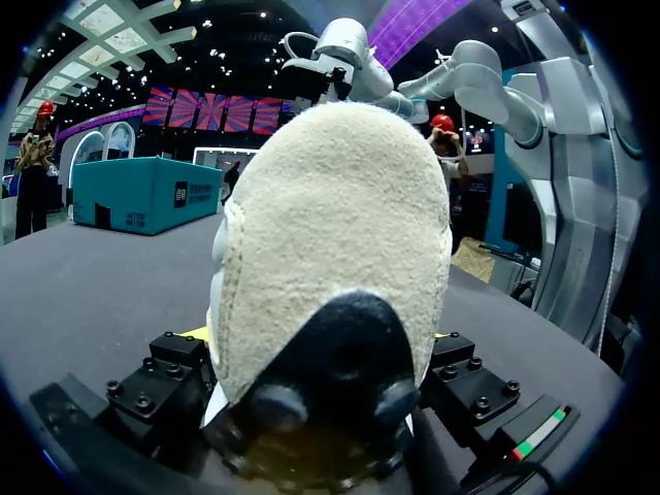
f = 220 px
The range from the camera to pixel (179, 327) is 12.2 cm.
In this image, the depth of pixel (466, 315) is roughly 19.9 cm.
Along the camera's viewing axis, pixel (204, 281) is 19.7 cm out.
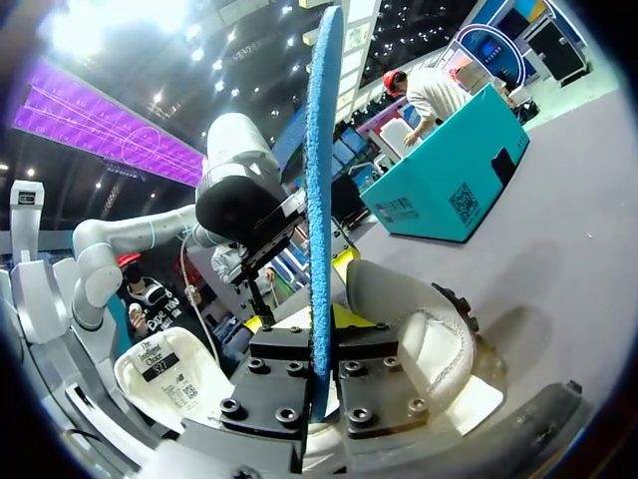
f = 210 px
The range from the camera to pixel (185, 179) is 554.5 cm.
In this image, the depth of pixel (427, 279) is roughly 25.3 cm.
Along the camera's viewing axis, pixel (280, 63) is 478.0 cm out.
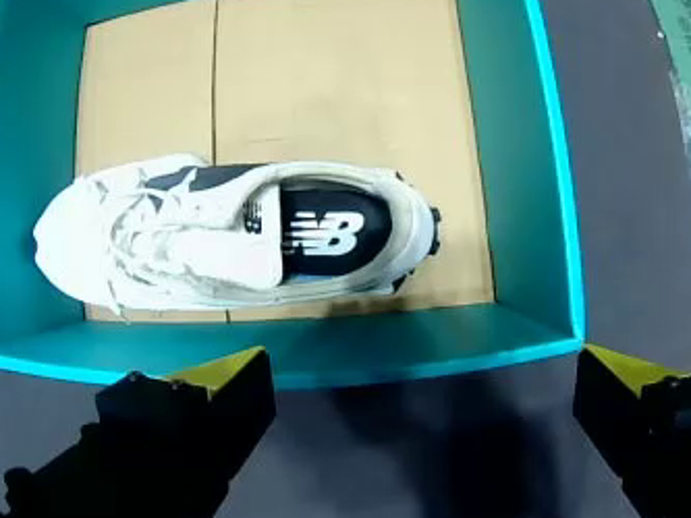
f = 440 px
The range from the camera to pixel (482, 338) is 22.9 cm.
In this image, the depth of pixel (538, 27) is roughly 19.2 cm.
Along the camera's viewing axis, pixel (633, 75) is 32.2 cm out.
